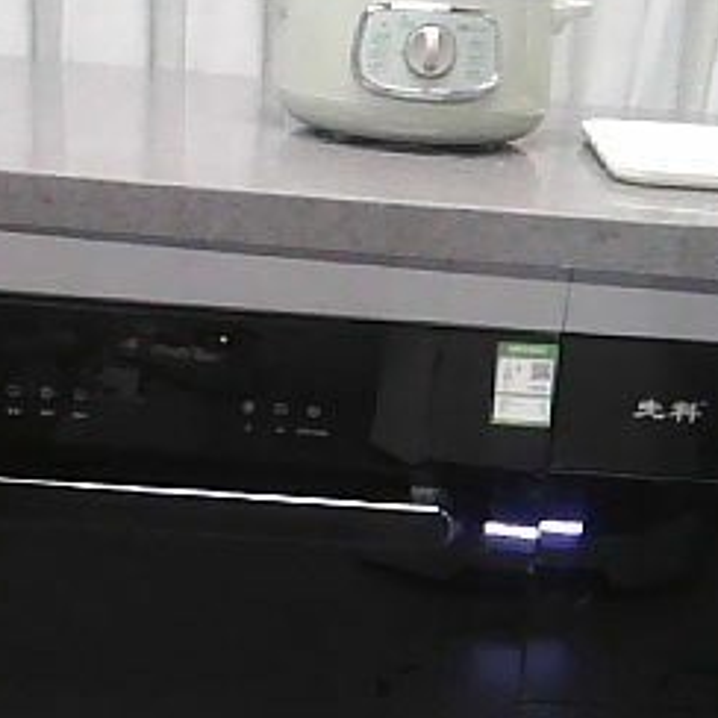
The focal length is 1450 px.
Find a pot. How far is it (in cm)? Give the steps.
Pixel: (389, 54)
Edges: (276, 45), (549, 65)
Span in the image = sqrt((549 - 276)**2 + (65 - 45)**2) = 274 px
Real span ~ 23.0 cm
Distance from the camera = focal length * real span / span in the image = 1450 * 23.0 / 274 = 121.7 cm
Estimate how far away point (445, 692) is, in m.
1.167
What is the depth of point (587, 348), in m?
1.053
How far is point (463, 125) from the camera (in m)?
1.208
